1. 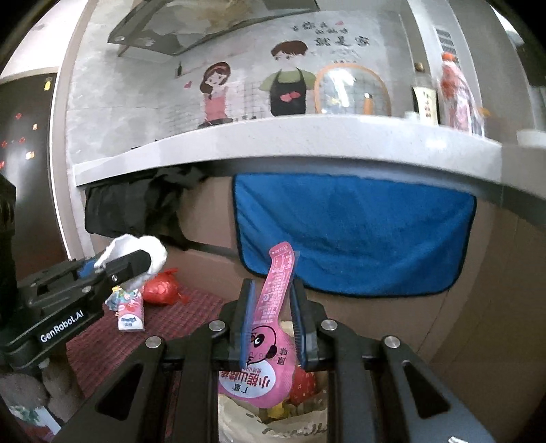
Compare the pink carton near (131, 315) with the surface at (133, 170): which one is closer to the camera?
pink carton near (131, 315)

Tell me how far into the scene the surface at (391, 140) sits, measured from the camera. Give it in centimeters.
19.3

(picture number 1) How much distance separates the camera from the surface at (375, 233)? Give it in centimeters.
24.7

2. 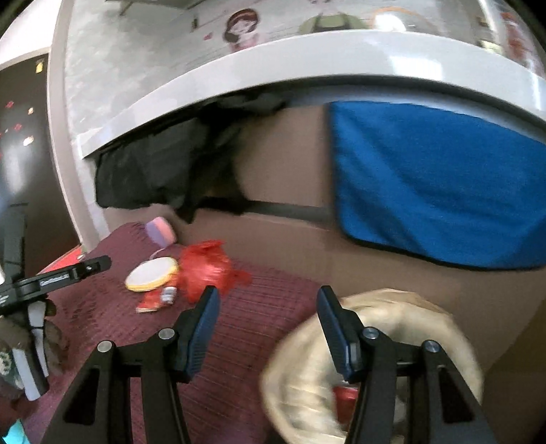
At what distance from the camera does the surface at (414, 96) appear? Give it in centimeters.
16.6

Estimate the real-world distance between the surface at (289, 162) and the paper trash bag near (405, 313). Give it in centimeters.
25.3

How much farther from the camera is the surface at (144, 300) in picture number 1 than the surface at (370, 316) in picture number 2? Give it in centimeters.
11.1

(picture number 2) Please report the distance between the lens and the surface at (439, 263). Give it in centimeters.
20.6

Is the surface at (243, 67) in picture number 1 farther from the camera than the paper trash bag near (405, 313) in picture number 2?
Yes

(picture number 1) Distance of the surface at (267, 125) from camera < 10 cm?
No

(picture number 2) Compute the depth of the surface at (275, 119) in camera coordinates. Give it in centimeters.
25.2

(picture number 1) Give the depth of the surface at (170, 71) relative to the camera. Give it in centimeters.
89.9

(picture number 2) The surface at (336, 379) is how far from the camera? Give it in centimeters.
19.3

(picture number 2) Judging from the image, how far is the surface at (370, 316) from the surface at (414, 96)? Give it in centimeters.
26.8

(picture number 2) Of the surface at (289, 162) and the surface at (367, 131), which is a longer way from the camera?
surface at (289, 162)

